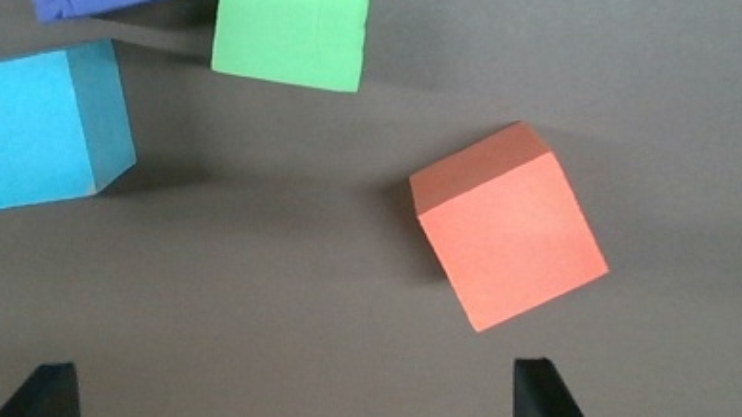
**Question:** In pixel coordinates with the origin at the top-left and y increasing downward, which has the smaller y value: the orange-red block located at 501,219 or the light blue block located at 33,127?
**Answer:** The light blue block.

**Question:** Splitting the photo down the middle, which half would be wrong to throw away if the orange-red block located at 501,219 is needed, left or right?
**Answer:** Right.

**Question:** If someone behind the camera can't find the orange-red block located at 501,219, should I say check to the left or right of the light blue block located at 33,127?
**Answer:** Right.

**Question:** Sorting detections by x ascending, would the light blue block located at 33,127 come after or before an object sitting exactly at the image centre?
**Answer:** Before.

